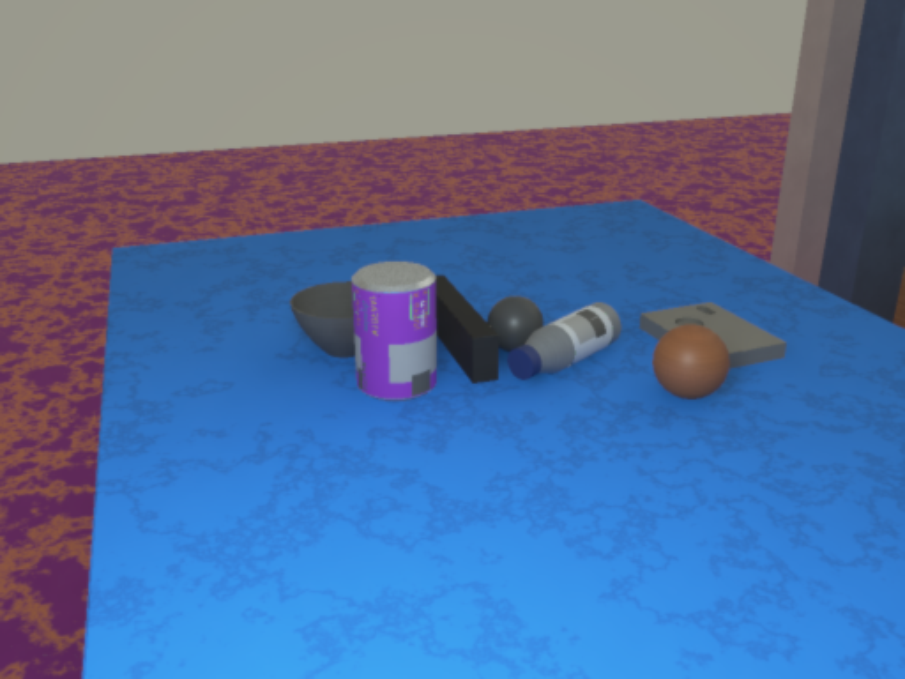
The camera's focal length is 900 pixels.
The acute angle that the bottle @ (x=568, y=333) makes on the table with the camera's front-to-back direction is 43°.
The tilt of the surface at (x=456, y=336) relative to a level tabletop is 89°.
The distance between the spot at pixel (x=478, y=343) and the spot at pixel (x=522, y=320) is 68 mm.
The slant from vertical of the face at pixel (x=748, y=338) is 90°.
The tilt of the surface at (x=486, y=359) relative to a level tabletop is 90°.
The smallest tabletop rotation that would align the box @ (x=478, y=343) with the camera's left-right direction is 73°.
